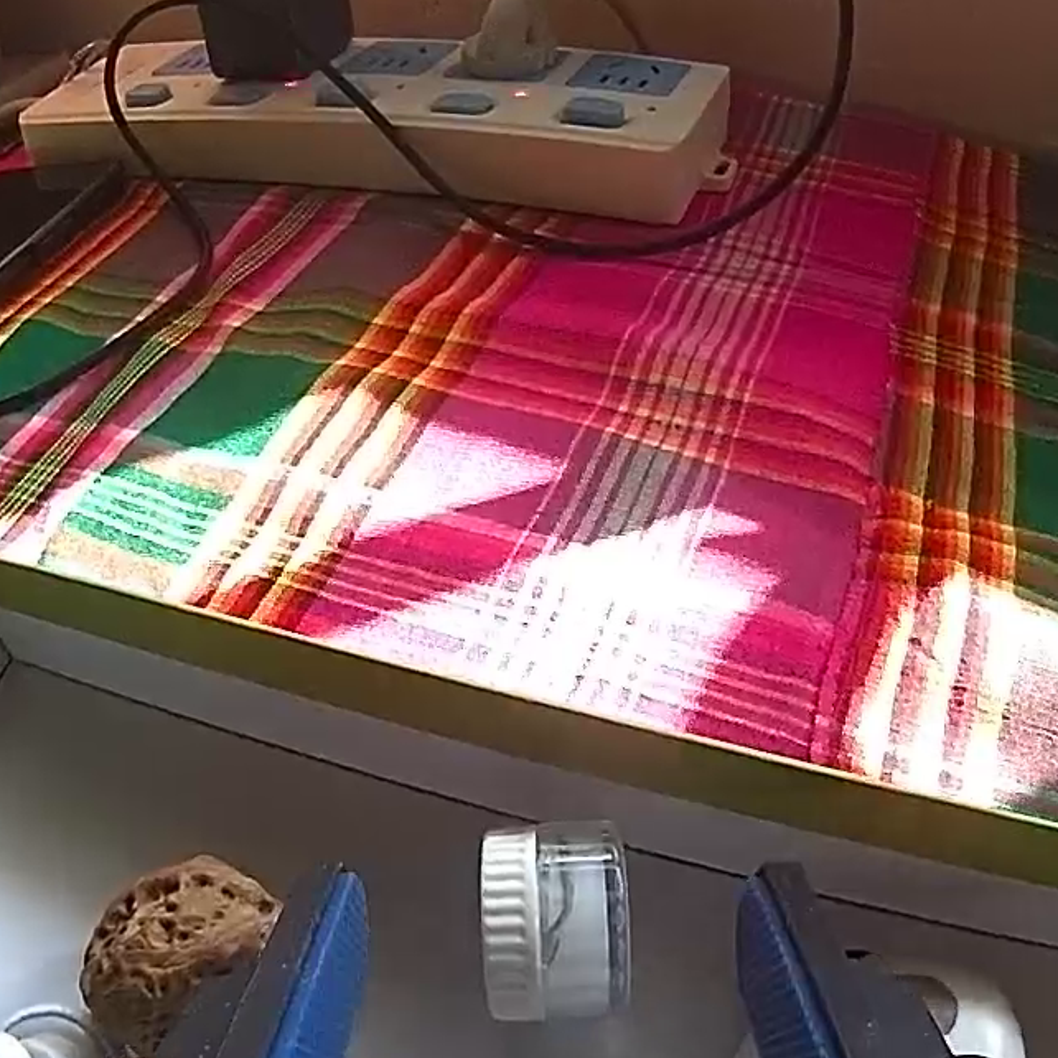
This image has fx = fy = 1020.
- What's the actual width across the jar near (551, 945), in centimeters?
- The jar near (551, 945) measures 1.9cm across.
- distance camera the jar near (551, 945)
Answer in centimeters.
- From the lens, the jar near (551, 945) is about 12.3cm away.
